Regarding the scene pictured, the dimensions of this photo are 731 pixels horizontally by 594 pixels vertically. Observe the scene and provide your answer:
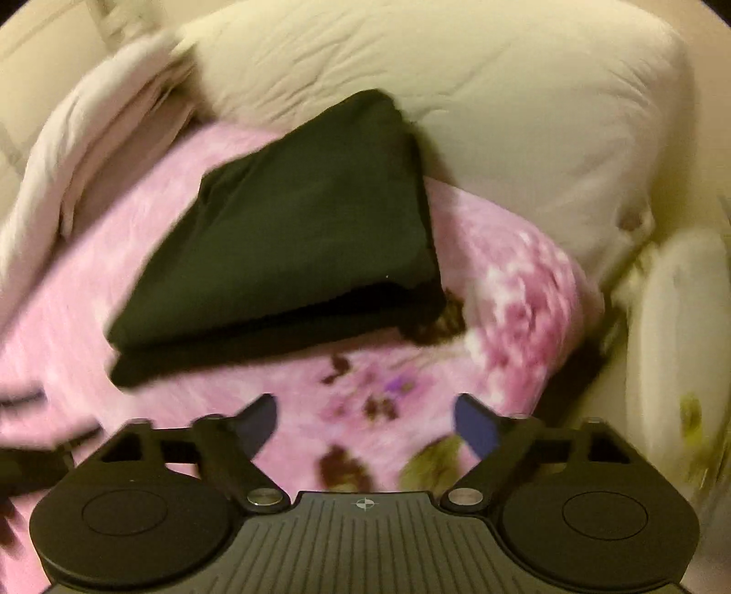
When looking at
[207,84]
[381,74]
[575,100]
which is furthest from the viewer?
[207,84]

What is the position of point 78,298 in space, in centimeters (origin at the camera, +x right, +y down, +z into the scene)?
(-53.3, -3.0, 48.1)

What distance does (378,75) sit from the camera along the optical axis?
15.63 inches

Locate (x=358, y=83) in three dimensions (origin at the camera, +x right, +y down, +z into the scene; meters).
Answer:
(0.000, -0.346, 0.424)

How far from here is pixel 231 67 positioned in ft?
1.81

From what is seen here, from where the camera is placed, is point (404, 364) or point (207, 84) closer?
point (404, 364)

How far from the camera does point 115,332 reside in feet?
1.06

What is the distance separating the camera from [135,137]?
0.61m

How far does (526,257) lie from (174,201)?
1.959 ft

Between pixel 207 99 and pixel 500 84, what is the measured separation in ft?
2.28

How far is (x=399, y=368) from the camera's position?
30.4 cm

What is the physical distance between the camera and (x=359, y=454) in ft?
0.88

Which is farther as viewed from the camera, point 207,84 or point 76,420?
point 207,84

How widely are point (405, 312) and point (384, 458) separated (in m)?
0.14

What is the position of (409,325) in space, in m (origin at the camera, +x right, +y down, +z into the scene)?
(0.048, 0.010, 0.318)

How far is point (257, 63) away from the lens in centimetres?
51.1

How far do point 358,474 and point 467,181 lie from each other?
391 mm

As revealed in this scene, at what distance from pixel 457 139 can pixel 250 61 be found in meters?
0.46

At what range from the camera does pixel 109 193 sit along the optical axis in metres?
0.61

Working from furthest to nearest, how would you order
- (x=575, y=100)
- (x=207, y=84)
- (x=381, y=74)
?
(x=207, y=84) → (x=381, y=74) → (x=575, y=100)

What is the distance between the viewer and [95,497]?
44 millimetres

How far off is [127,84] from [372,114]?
2.049 feet
